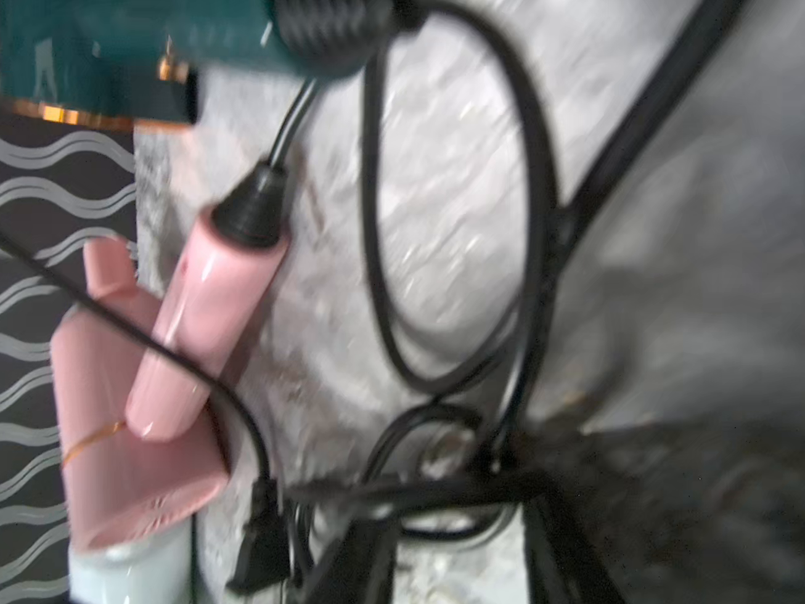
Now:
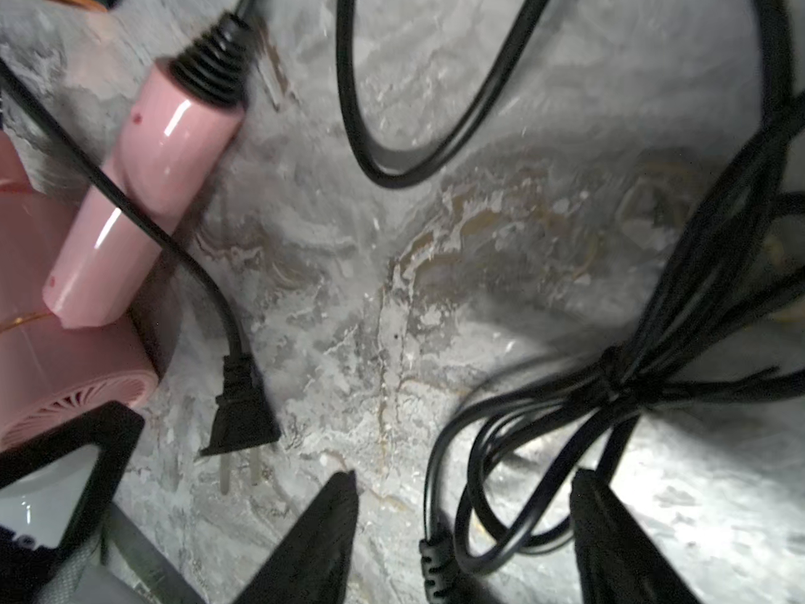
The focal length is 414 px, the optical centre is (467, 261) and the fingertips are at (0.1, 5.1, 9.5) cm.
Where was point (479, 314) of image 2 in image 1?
[516, 553]
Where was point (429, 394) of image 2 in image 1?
out of view
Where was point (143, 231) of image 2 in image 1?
[190, 373]
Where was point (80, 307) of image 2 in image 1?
[152, 425]
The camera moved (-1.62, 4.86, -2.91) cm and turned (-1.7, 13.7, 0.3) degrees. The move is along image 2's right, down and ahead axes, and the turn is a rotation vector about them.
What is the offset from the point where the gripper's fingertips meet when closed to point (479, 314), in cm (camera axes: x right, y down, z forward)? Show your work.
Same point in image 1: (516, 553)
Lens distortion: small
With the camera's turn undone = (516, 553) rotated by (1.7, -13.7, -0.3) degrees = (418, 535)
Disparity in y = 535 - 314 = 221 px
Pixels from centre = 535 - 261 = 274 px
Depth = (focal length * move down - pixels from centre * move ahead) / disparity = (414 * 4.86 - 274 * (-2.91)) / 221 = (2012.04 - (-797.34)) / 221 = 2809.38 / 221 = 12.7 cm
Right of the camera = (x - centre x) * depth / focal length = (479 - 467) * 12.7 / 414 = 0.4 cm
Down from the camera = (y - centre y) * depth / focal length = (314 - 261) * 12.7 / 414 = 1.6 cm
From the fingertips = (right, down, depth) - fingertips = (0.4, 1.6, 12.7) - (0.1, 5.1, 9.5) = (0.3, -3.5, 3.2) cm
Between the fingers? no
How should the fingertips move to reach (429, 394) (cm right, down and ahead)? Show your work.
Same point in image 1: out of view, so can't triangulate
Depth by eye ~ 14.5 cm
Right of the camera ~ -1.3 cm
Down from the camera ~ 4.4 cm
From the fingertips = (right, down, depth) - fingertips = (-1.3, 4.4, 14.5) - (0.1, 5.1, 9.5) = (-1.4, -0.7, 5.0) cm
Between the fingers? no
